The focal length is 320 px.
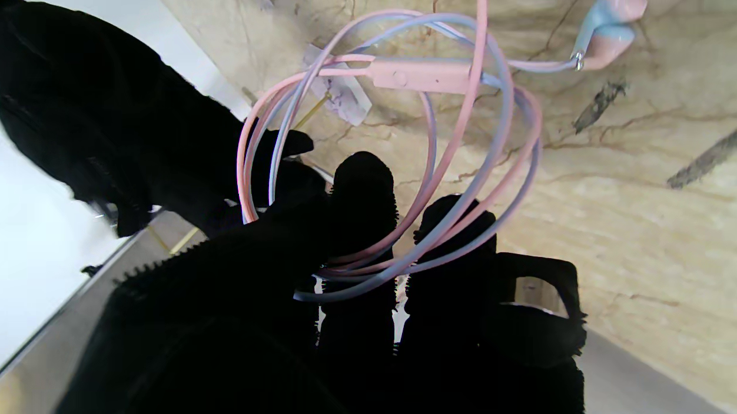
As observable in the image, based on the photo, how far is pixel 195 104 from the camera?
0.639 feet

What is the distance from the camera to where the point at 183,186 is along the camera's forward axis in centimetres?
17.6

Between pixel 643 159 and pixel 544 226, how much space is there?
0.128 meters

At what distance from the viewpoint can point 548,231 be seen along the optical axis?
0.301 m

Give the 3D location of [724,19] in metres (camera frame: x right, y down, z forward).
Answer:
(0.124, -0.065, 0.115)

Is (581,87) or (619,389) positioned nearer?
(581,87)

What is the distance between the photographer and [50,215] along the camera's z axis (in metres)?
1.219

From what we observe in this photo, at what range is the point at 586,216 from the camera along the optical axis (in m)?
0.249

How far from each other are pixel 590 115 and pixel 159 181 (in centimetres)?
23.8

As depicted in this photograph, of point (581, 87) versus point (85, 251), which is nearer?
point (581, 87)

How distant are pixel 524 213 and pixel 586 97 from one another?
148mm

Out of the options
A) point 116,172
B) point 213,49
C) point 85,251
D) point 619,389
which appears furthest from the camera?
point 85,251

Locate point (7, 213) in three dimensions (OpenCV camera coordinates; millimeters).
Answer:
(-1350, 24, 1131)

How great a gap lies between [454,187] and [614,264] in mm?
161

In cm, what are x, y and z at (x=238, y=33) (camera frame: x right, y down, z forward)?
(-18.4, -24.6, 45.7)

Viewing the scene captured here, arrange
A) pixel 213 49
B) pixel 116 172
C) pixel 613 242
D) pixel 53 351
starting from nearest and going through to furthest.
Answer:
pixel 116 172
pixel 613 242
pixel 213 49
pixel 53 351

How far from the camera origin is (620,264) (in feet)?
0.864

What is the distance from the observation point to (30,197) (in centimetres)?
116.1

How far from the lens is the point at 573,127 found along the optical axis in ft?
0.641

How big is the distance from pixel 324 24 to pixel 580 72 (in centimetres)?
21.5

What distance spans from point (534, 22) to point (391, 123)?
0.196 meters

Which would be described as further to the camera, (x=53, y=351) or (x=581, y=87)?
(x=53, y=351)

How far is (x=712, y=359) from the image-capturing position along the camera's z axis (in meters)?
0.272
